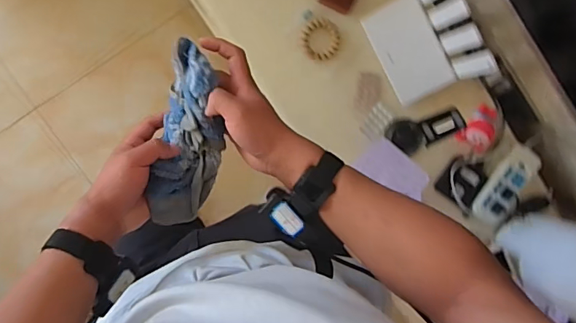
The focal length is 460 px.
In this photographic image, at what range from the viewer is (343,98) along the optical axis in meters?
1.090

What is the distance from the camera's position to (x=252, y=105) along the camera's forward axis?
494mm

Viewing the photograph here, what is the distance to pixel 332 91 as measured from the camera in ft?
3.565

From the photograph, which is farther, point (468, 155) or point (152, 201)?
point (468, 155)

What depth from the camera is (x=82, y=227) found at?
48.1 centimetres

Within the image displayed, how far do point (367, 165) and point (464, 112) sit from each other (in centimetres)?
26.4

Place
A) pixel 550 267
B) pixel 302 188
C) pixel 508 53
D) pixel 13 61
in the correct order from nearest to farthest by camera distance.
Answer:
pixel 302 188
pixel 550 267
pixel 508 53
pixel 13 61

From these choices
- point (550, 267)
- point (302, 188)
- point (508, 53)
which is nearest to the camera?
point (302, 188)

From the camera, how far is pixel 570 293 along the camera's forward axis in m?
0.920

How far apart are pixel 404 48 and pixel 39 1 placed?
3.837 feet

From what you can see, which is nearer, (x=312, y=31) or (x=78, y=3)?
(x=312, y=31)

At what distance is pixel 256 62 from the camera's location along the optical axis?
107.3 cm

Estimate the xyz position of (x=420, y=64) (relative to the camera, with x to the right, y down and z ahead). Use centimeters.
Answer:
(30.6, -22.4, 108.3)

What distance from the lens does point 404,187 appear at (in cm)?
106.3

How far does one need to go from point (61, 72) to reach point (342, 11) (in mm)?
944

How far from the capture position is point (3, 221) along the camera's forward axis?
57.17 inches

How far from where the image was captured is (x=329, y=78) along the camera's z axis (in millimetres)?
1082

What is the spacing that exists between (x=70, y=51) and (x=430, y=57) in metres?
1.103

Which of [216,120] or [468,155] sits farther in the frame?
[468,155]

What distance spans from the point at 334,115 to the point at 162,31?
73.1cm

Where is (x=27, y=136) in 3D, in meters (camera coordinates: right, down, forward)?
(-0.831, -0.081, 1.443)

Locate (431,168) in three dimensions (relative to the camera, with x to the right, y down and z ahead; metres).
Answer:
(0.344, 0.017, 1.133)

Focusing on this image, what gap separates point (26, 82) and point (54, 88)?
0.269 ft
